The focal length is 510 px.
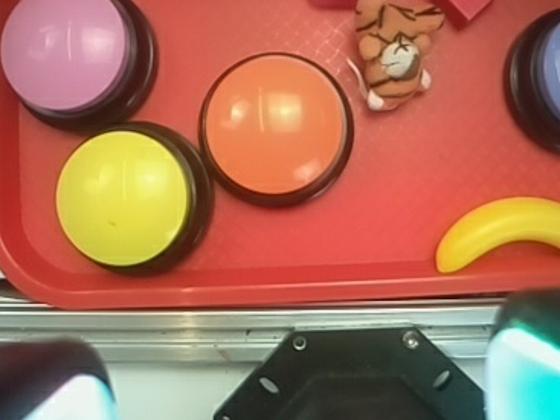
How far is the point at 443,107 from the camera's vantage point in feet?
0.937

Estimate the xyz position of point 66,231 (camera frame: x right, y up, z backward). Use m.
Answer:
(-0.111, -0.011, -0.266)

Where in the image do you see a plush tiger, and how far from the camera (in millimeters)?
[394,46], 258 millimeters

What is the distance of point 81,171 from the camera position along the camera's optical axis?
26.4 centimetres

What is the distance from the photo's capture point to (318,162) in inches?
10.29

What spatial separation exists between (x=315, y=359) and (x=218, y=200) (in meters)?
0.103

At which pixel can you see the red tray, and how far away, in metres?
(305, 258), 0.289 metres

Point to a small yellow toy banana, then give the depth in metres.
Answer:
(514, 234), 0.265 metres

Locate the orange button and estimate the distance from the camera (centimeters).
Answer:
[276, 126], 25.9 centimeters

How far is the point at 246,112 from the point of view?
0.259m

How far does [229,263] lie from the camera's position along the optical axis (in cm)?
29.2

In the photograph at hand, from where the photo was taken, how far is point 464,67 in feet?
0.935

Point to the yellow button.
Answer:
(124, 199)

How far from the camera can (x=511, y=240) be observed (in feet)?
0.880

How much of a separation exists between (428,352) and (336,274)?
0.064 metres

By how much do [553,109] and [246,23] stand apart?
0.178m

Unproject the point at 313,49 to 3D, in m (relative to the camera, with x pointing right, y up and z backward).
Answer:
(0.019, 0.093, -0.288)

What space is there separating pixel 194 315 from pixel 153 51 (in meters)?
0.151

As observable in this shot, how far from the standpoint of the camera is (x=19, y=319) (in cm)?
29.4
